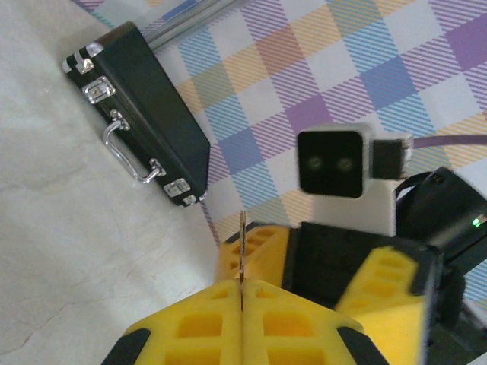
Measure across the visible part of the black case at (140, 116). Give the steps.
Physical size ≈ 28.9 cm
Endpoints: (93, 41), (195, 202)
Size in the image = √((195 - 93)² + (202 - 41)²) = 191 px
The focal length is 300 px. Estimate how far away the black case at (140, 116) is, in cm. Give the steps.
Depth = focal length · physical size / size in the image = 300 · 28.9 / 191 = 45.4 cm
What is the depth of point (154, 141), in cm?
46.5
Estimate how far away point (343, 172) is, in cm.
17.3
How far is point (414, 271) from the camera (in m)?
0.127
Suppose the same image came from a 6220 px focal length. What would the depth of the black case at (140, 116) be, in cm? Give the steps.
Depth = focal length · physical size / size in the image = 6220 · 28.9 / 191 = 941.1 cm
